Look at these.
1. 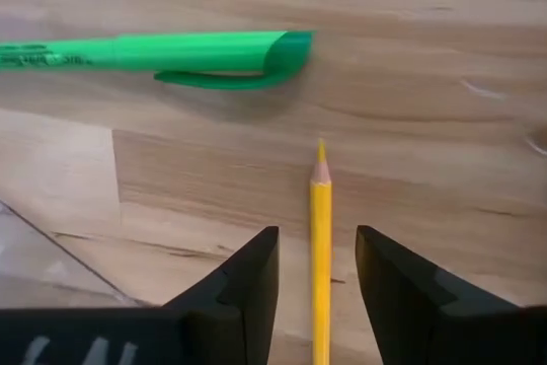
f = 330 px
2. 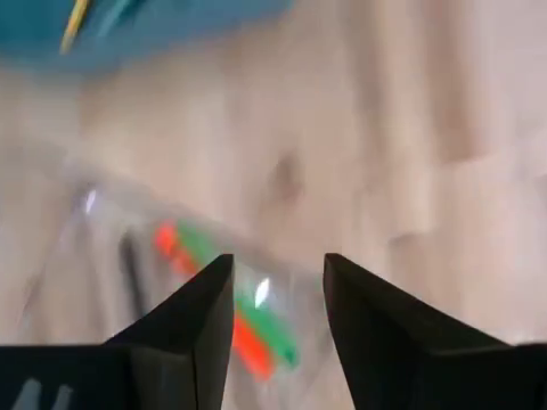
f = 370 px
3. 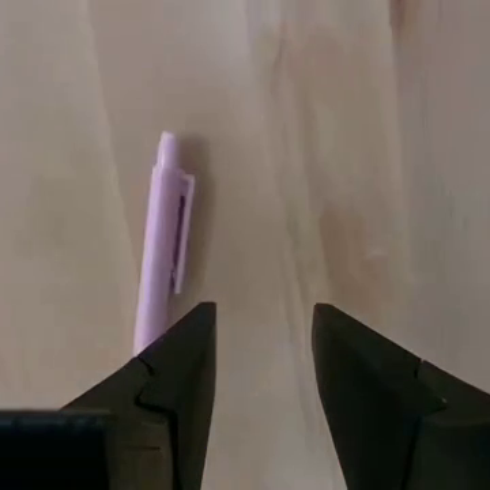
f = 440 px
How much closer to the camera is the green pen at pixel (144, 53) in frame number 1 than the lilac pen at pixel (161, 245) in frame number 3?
2.9 cm
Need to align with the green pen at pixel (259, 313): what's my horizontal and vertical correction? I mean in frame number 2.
left by 0.2 cm, down by 12.7 cm
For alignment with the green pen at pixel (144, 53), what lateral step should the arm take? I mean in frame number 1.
left by 5.8 cm
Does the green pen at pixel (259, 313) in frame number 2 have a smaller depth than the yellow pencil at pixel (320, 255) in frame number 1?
no
